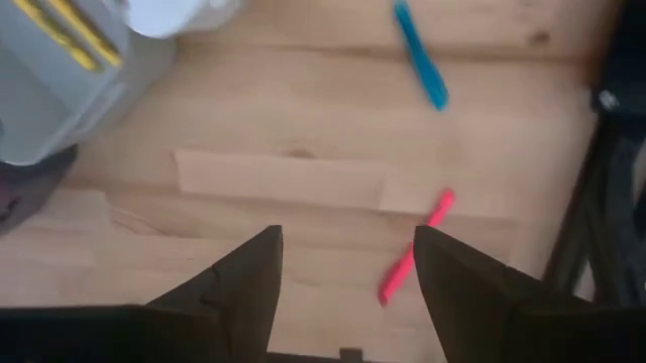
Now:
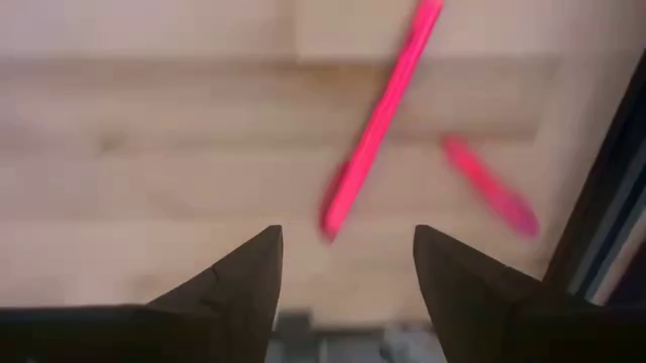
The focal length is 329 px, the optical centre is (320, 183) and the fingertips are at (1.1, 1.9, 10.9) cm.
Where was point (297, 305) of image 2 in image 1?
[355, 345]
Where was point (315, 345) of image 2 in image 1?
out of view
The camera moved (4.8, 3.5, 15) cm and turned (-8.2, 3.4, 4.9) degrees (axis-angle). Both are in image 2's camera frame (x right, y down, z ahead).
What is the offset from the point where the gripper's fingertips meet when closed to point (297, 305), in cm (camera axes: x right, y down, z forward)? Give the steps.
Match in image 1: (355, 345)
Lens distortion: small
Without the rotation = (355, 345) rotated by (8.2, -3.4, -4.9) degrees = (345, 287)
Parallax in x = 345 - 297 = 48 px
Pixels from centre = 345 - 320 = 25 px
Depth = (focal length · move right - pixels from centre · move ahead) / parallax = (329 · 4.8 - 25 · 15) / 48 = (1579.2 - 375) / 48 = 1204.2 / 48 = 25.1 cm
Right of the camera = (x - centre x) · depth / focal length = (297 - 320) · 25.1 / 329 = -1.8 cm
Down from the camera = (y - centre y) · depth / focal length = (305 - 183) · 25.1 / 329 = 9.3 cm
From the fingertips = (right, down, depth) - fingertips = (-1.8, 9.3, 25.1) - (1.1, 1.9, 10.9) = (-2.9, 7.4, 14.2) cm
Between the fingers? no
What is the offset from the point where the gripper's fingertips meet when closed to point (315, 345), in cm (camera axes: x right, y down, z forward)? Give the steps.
Match in image 1: out of view, so can't triangulate
Depth by eye ≈ 25.6 cm
Right of the camera = (x - centre x) · depth / focal length = (315 - 320) · 25.6 / 329 = -0.4 cm
Down from the camera = (y - centre y) · depth / focal length = (345 - 183) · 25.6 / 329 = 12.6 cm
From the fingertips = (right, down, depth) - fingertips = (-0.4, 12.6, 25.6) - (1.1, 1.9, 10.9) = (-1.5, 10.7, 14.7) cm
Between the fingers? no
